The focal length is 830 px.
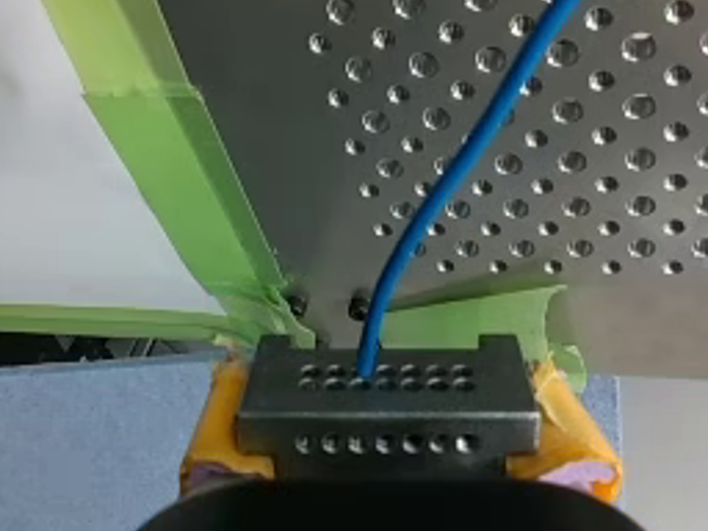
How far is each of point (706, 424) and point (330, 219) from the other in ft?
0.677

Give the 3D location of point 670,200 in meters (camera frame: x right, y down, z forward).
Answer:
(0.101, -0.021, 0.265)

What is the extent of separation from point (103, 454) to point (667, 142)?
34.4cm

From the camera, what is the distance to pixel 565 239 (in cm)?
29.0

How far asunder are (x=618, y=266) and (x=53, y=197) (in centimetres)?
22.5

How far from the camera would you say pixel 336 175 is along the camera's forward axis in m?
0.293

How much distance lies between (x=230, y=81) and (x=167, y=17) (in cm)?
2.7

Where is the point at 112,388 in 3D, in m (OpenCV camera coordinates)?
(-0.123, 0.063, 0.427)

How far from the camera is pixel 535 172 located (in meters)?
0.270

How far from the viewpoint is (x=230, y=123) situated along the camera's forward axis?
0.286 metres

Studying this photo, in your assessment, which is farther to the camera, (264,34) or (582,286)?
(582,286)

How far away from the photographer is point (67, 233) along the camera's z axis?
36.4cm

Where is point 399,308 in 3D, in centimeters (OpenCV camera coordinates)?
(1.9, 1.8, 34.3)

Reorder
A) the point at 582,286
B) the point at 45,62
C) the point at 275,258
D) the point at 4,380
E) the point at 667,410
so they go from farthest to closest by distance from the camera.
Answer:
the point at 4,380, the point at 667,410, the point at 275,258, the point at 582,286, the point at 45,62

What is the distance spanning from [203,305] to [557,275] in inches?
6.48

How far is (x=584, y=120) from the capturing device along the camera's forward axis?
25.0cm

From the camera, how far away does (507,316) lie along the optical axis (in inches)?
12.61

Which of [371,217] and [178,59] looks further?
[371,217]

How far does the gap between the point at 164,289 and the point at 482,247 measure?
0.155 metres

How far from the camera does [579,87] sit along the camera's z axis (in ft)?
0.792

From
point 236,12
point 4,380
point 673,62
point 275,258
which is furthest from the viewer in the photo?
point 4,380

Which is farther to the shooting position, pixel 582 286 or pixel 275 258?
pixel 275 258

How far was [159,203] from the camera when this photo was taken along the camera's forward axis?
12.94 inches
